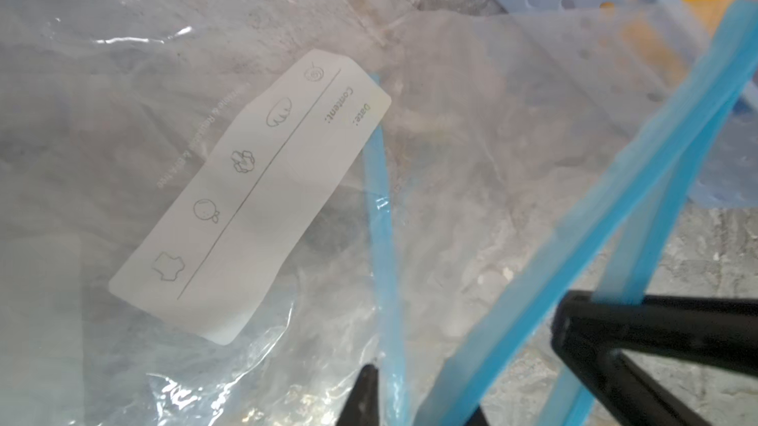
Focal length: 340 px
Question: Measure the width of the white label at (200, 272) from the image. I need it in metres.
Answer: 0.056

Question: The white label at (200, 272) — depth, in metres?
Answer: 0.159

